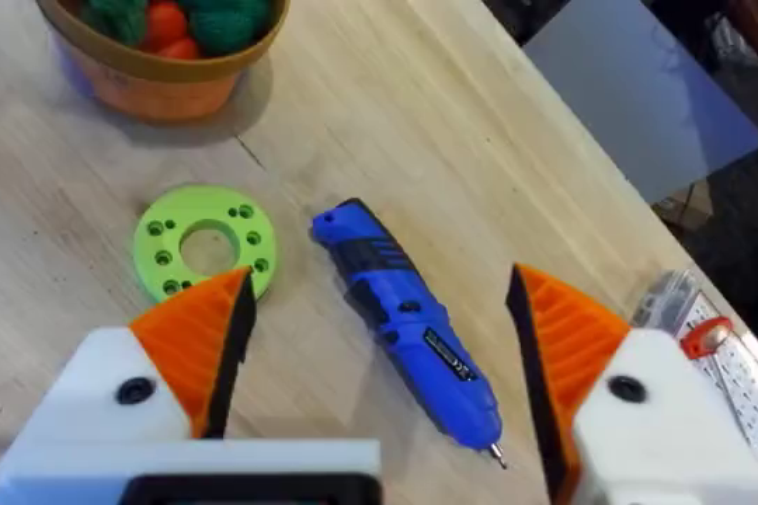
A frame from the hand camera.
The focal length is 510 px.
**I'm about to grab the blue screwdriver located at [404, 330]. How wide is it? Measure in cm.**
5.2 centimetres.

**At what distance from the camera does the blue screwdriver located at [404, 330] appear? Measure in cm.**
35.4 centimetres.

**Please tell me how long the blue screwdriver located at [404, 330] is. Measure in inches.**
8.0 inches.

